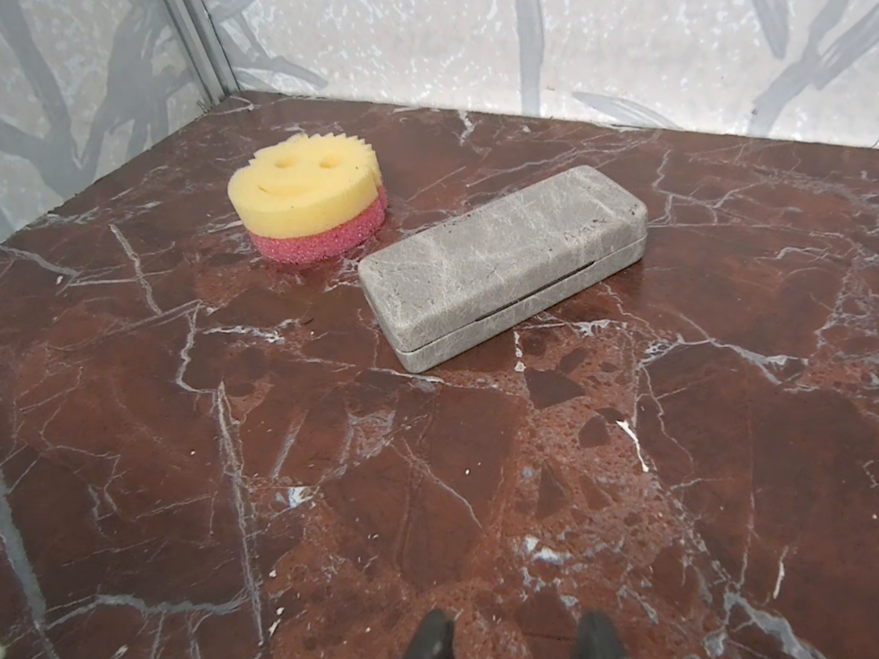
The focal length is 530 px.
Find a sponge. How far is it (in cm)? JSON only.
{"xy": [310, 193], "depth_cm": 34.3}
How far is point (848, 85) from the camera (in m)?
0.40
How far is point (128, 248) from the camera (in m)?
0.40
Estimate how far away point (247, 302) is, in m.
0.34
